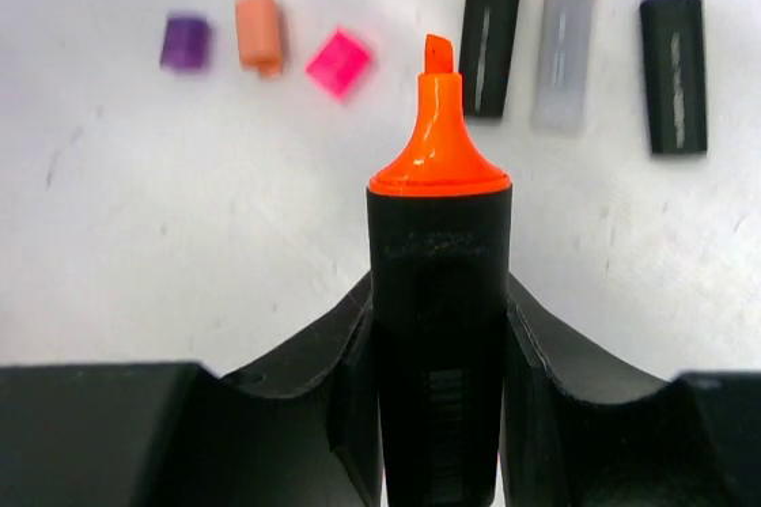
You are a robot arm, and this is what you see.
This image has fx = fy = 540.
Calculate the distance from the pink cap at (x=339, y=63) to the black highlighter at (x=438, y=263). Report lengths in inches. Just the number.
8.0
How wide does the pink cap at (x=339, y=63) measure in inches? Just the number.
1.0
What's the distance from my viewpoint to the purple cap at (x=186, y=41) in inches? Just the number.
12.1
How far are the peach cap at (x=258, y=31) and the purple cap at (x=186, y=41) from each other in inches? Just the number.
2.0
